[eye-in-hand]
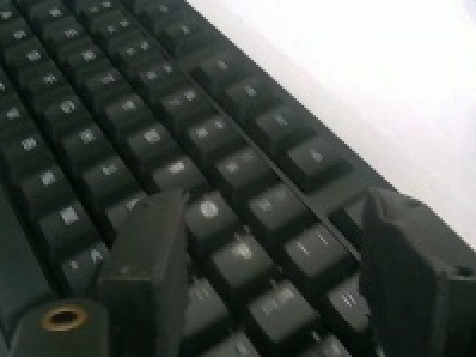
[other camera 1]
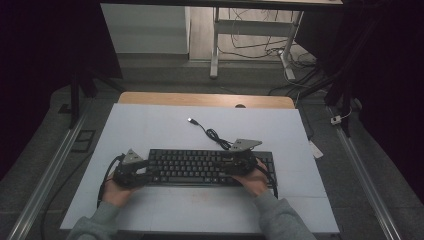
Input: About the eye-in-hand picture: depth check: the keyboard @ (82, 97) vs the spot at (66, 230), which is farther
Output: keyboard @ (82, 97)
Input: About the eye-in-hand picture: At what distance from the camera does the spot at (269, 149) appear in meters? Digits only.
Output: 0.176
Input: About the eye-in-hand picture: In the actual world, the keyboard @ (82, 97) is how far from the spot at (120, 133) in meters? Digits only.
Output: 0.032
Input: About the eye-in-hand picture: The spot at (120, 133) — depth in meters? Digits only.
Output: 0.185
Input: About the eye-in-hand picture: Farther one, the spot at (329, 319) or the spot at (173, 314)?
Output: spot at (329, 319)
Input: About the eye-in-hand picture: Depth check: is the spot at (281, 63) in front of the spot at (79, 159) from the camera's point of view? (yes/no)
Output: no
